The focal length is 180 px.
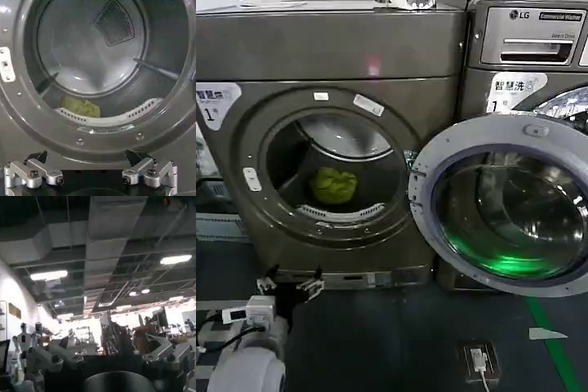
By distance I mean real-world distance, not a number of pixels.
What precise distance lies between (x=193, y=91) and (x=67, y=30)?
88 millimetres

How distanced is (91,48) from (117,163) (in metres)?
0.084

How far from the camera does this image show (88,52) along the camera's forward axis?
4.78 inches

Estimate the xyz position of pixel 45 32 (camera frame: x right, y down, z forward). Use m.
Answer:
(-0.034, -0.043, 0.112)

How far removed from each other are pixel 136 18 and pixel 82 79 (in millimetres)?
53

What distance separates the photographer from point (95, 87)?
12.4 cm

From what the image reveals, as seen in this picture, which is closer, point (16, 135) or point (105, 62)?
point (16, 135)

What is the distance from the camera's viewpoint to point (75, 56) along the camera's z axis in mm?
121

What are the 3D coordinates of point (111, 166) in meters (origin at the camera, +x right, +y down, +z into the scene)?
(0.004, 0.023, 0.060)

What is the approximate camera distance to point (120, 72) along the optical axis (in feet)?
0.406

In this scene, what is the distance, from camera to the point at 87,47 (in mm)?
121

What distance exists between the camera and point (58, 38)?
0.116m

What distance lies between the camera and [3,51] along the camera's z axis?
0.151ft

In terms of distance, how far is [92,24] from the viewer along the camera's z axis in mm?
117

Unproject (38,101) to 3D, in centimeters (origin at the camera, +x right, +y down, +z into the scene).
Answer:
(-1.9, 0.1, 5.3)

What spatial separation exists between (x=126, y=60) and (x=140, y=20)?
0.085ft

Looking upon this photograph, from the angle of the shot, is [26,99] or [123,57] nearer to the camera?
[26,99]

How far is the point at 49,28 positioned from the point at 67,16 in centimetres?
1.4

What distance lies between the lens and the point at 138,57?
0.123 meters

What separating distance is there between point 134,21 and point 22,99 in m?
0.096

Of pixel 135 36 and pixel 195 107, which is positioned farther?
pixel 135 36
